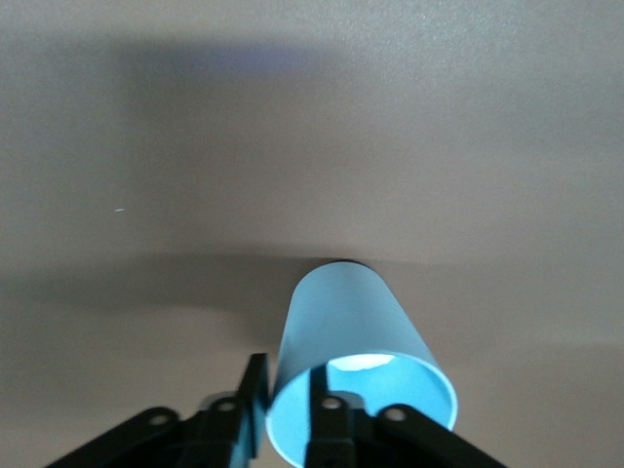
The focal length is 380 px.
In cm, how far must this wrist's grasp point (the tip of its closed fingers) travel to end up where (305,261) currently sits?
6.5

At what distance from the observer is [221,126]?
0.178m

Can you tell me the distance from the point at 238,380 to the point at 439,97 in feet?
0.684

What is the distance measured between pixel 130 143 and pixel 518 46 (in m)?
0.183

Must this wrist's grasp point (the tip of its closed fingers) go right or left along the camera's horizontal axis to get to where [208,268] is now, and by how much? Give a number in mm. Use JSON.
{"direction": "left", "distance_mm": 49}

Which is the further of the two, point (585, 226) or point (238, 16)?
point (585, 226)

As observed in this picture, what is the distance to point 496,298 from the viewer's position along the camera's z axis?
0.224m

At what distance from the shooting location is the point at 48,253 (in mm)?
207

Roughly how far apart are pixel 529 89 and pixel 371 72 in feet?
0.242

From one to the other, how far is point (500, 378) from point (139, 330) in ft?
0.779

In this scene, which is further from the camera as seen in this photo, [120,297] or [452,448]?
[120,297]

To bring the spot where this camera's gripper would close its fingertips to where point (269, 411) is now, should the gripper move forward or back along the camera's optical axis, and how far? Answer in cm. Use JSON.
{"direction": "back", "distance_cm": 2.6}

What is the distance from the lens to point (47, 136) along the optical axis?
0.588ft

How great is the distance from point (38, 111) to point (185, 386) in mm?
183

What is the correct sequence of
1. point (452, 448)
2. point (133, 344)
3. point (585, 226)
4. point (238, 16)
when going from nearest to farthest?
1. point (452, 448)
2. point (238, 16)
3. point (585, 226)
4. point (133, 344)

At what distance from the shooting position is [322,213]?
0.198 metres

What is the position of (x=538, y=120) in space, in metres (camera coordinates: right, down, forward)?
(0.107, -0.055, 0.178)

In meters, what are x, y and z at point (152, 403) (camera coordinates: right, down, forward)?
(-0.112, 0.116, 0.260)

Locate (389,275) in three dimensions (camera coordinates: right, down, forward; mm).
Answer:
(43, 23, 215)

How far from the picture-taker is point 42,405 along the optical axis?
0.259 metres

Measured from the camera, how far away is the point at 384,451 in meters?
0.105

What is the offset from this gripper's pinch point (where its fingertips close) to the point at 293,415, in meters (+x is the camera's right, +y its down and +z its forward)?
(0.002, 0.022, 0.005)

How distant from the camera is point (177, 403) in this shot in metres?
0.260

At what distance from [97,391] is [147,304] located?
0.087 metres

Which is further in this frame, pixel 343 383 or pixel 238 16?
pixel 343 383

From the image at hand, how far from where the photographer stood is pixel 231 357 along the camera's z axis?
241 mm

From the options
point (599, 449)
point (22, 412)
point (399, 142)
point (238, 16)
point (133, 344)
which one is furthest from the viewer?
point (599, 449)
